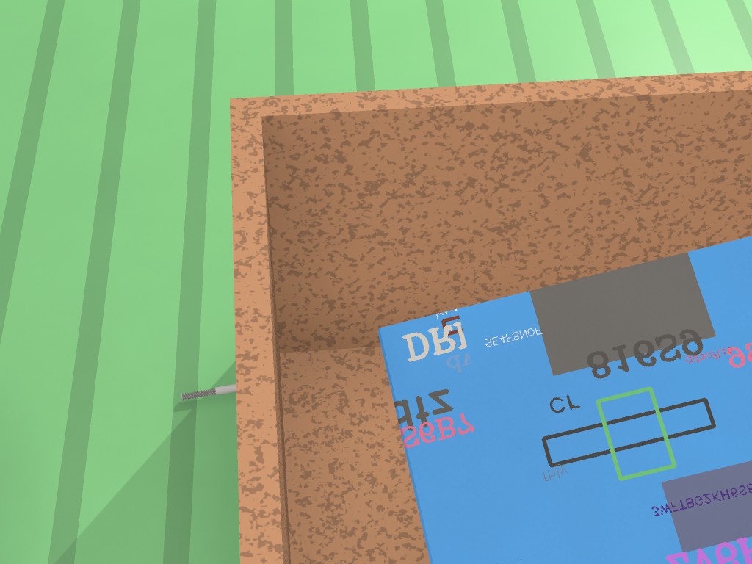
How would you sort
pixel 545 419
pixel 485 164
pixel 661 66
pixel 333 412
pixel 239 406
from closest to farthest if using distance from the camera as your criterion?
pixel 239 406 < pixel 545 419 < pixel 485 164 < pixel 333 412 < pixel 661 66

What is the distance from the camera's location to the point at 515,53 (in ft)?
2.083

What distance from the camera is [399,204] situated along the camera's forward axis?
0.446 metres

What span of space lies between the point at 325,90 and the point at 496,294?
17.5 cm

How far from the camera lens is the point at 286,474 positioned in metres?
0.459

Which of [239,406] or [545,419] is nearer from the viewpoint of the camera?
[239,406]

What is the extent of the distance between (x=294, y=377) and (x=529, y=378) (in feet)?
0.477

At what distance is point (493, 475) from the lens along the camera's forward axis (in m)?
0.356

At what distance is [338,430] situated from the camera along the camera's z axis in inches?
18.59

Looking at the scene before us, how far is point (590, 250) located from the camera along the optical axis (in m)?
0.472

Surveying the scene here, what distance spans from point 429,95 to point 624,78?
6.6 centimetres

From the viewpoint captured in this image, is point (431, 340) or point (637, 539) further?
point (431, 340)

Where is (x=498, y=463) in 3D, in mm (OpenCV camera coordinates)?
(34, 50, 357)

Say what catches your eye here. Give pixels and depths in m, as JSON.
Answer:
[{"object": "bolt", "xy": [210, 391], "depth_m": 0.484}]

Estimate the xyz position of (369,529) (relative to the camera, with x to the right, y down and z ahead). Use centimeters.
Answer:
(-0.2, 8.5, 44.3)

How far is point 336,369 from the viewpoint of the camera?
1.614 feet

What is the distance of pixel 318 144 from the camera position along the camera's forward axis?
423 mm

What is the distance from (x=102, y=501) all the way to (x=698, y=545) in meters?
0.214
